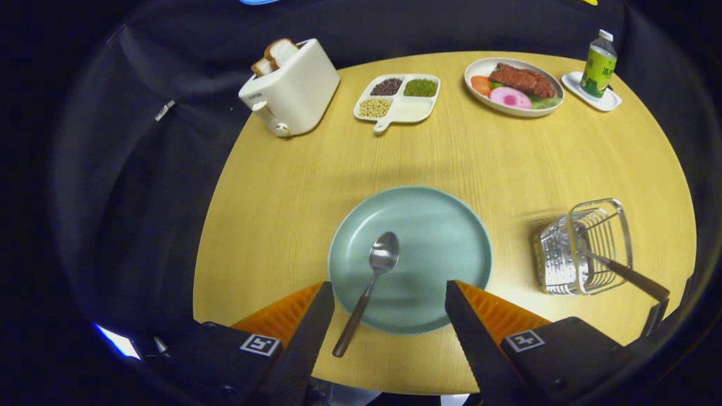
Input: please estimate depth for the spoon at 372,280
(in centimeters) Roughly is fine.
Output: 28
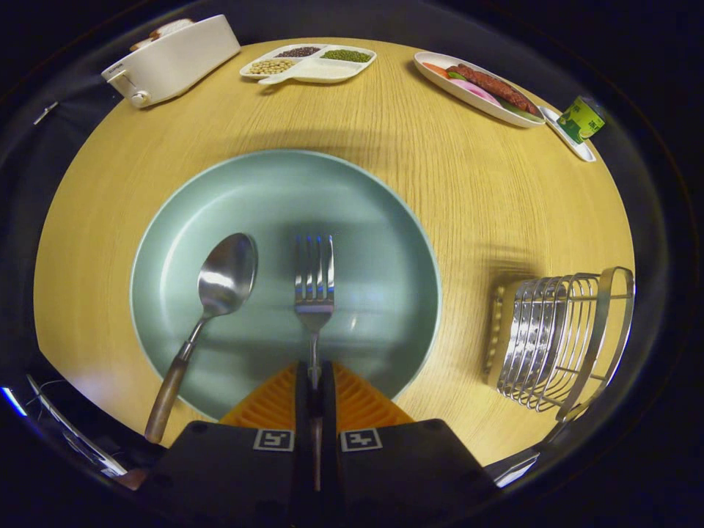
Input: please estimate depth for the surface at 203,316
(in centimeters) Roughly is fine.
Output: 14
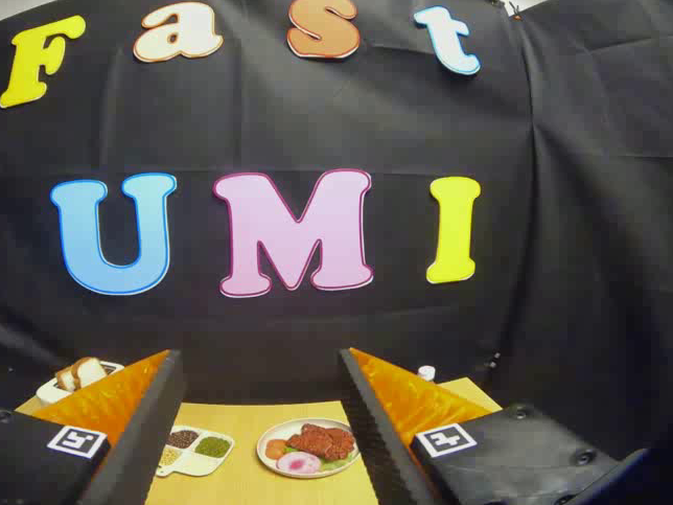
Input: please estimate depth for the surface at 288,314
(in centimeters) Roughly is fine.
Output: 79
